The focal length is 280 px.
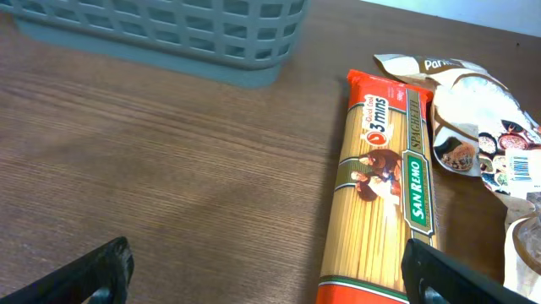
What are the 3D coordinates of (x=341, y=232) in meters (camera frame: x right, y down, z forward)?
(0.053, 0.059, 0.199)

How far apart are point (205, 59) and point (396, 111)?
209 mm

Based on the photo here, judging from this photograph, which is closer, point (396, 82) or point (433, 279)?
point (433, 279)

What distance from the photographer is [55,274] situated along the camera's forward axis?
0.066m

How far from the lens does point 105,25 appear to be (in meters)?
0.285

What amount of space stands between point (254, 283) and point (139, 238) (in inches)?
3.60

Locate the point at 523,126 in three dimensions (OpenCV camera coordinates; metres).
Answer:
(0.290, -0.029, 0.308)

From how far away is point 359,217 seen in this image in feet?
0.664

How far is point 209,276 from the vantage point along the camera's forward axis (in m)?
0.194

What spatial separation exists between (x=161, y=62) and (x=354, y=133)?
0.234 m

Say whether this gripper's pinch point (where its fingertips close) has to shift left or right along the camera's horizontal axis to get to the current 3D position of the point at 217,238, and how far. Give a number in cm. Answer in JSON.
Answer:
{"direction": "left", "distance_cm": 3.9}

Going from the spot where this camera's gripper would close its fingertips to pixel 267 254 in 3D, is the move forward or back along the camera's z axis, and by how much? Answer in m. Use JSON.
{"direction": "forward", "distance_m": 0.114}

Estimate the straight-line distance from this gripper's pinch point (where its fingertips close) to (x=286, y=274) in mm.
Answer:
121

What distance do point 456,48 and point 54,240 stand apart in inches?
23.27

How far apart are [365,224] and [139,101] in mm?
252

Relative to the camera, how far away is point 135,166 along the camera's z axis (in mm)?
243

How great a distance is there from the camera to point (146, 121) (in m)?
0.277

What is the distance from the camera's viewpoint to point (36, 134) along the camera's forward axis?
25.1 centimetres

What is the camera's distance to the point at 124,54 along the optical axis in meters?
0.325

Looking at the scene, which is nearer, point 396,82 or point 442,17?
point 396,82

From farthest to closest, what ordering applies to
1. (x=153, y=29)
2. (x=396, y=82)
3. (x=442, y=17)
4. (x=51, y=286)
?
(x=442, y=17) > (x=396, y=82) > (x=153, y=29) > (x=51, y=286)

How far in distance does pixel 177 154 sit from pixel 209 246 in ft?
0.305

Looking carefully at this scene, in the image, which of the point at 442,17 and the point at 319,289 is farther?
the point at 442,17

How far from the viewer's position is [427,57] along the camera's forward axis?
1.257ft

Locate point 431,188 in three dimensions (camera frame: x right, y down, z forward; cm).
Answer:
(13.6, 3.1, 22.7)

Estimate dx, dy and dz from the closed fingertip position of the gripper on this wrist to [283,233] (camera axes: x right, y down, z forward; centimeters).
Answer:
(1.3, 3.1, 12.6)

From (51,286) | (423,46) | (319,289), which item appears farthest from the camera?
(423,46)
